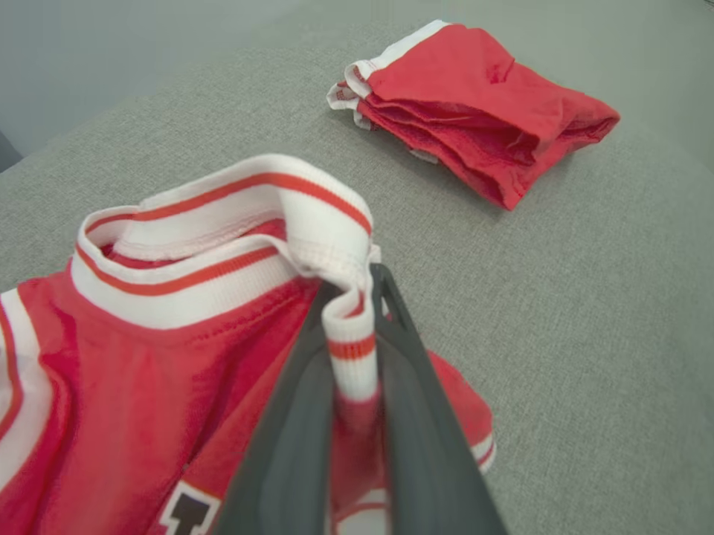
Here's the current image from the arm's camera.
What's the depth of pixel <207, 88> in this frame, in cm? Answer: About 19.1cm
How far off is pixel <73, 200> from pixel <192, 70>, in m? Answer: About 0.098m
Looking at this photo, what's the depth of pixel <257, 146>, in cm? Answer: About 17.9cm
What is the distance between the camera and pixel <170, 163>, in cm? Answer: About 16.7cm
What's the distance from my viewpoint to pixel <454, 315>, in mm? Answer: About 167mm
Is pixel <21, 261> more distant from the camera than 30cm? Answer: No
